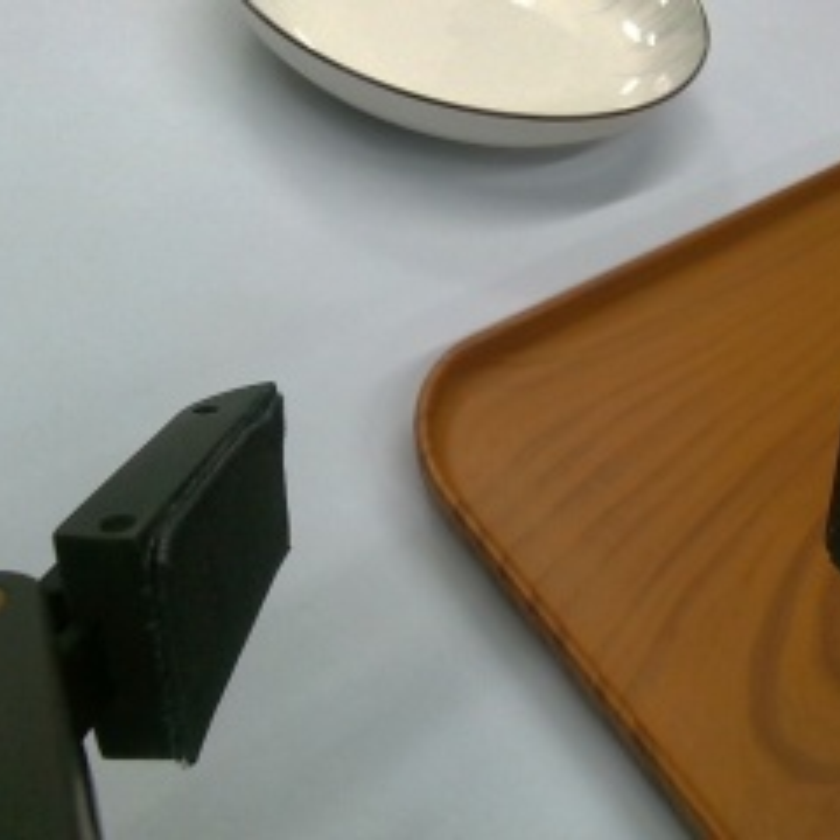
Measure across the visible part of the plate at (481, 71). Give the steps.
True span ≈ 13.6 cm
Opposite edges: (299, 73), (698, 73)
Span in the image = 698 − 299 = 399 px
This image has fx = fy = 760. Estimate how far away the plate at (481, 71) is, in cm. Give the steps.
Depth = focal length × true span ÷ span in the image = 760 × 13.6 ÷ 399 = 25.9 cm
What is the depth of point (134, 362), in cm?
18.6
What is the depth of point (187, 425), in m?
0.09
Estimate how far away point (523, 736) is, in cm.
15.5
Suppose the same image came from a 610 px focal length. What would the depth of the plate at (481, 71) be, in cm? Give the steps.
Depth = focal length × true span ÷ span in the image = 610 × 13.6 ÷ 399 = 20.8 cm
